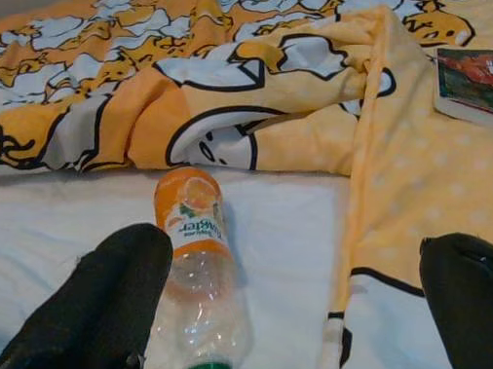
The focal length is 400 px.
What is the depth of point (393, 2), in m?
0.64
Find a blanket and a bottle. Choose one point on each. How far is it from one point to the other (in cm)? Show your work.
Blanket: pixel (244, 75), depth ≈ 35.6 cm
Bottle: pixel (211, 335), depth ≈ 26.1 cm
Difference in the image plane ≈ 20.7 cm
Depth difference = 35.6 - 26.1 = 9.5 cm
Straight-line distance = sqrt(difference in the image plane^2 + depth difference^2) = sqrt(20.7^2 + 9.5^2) = 22.8 cm
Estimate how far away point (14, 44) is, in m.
0.74
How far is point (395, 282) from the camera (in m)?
0.25
